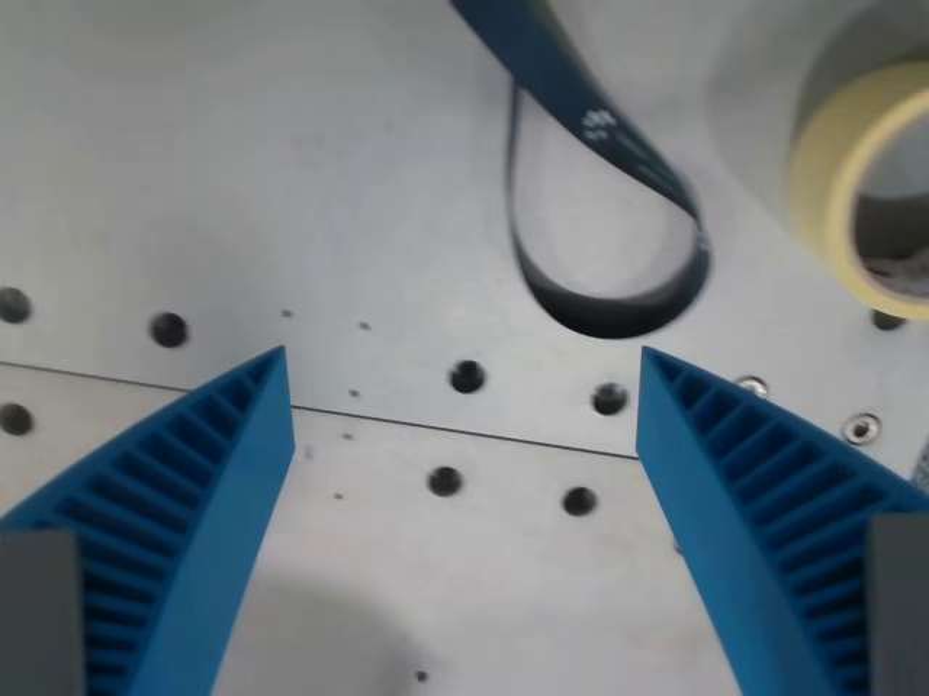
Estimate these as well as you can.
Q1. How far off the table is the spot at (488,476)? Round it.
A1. 0 in

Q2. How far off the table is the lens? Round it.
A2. 15 in

